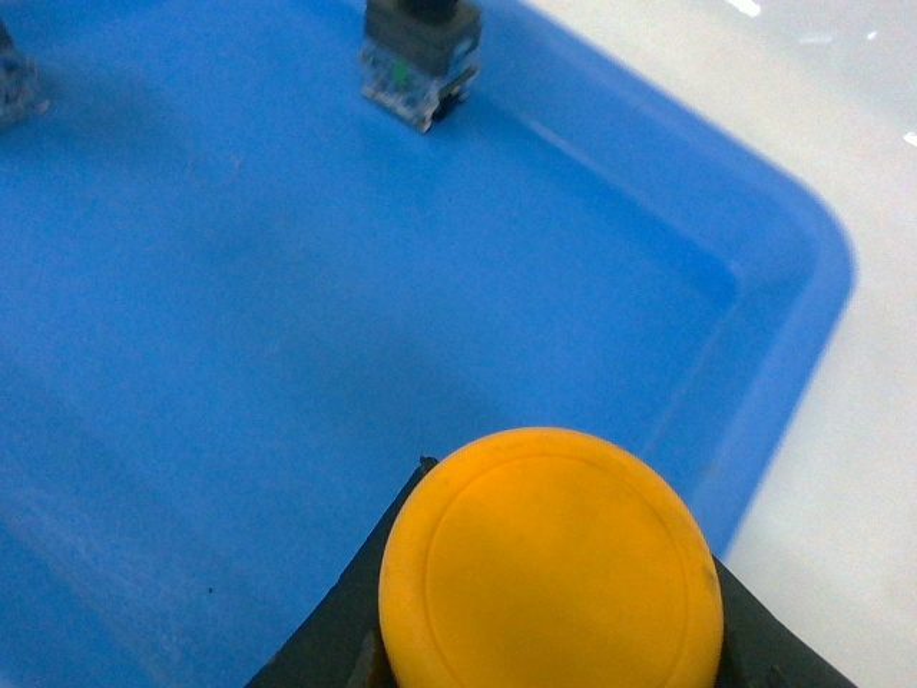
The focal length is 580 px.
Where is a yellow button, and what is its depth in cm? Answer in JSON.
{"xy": [546, 562], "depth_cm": 6.7}
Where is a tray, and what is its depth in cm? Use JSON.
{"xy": [275, 294], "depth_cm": 17.9}
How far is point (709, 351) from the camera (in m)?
0.20
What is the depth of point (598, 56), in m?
0.22
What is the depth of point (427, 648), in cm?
6.2
